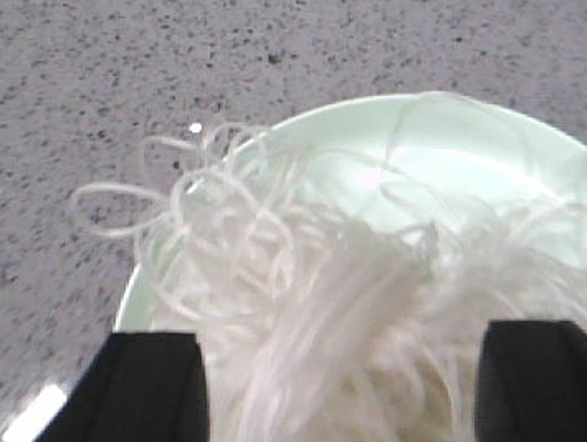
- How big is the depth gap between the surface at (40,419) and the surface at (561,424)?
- 180 mm
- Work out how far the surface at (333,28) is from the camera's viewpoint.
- 309 mm
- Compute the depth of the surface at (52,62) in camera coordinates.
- 316 mm
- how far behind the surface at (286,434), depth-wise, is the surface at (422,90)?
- 109 mm
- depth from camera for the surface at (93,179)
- 298 mm
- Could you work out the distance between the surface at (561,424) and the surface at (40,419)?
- 216 mm
